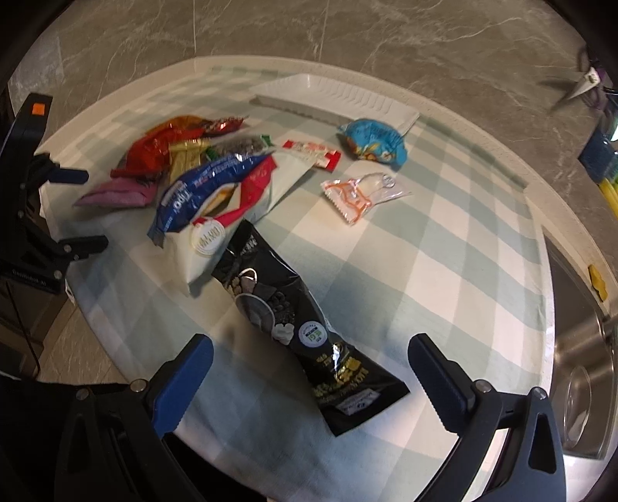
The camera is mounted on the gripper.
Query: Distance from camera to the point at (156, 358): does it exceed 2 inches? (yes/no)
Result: yes
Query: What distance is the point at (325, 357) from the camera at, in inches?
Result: Roughly 4.7 inches.
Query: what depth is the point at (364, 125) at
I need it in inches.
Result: 9.3 inches, roughly.
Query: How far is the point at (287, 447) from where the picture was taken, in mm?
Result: The point at (287, 447) sits about 115 millimeters away.
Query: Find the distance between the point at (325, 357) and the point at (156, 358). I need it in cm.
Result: 11.9 centimeters or so.
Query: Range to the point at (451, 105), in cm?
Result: 32.9 centimeters from the camera.
